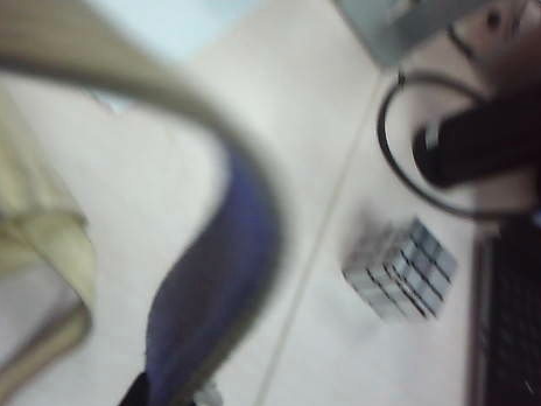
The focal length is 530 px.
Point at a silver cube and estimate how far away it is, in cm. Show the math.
Location: (401, 271)
Opposite edges: (368, 305), (439, 242)
Span in pixels = sqrt((439 - 368)^2 + (305 - 242)^2) = 95 px
Actual span ≈ 8.2 cm
Depth = focal length * actual span / span in pixels = 530 * 8.2 / 95 = 45.7 cm
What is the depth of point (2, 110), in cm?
35.2
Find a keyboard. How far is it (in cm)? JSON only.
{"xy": [529, 354], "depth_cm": 53.4}
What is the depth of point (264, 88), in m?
0.481
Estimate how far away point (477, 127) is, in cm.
50.2
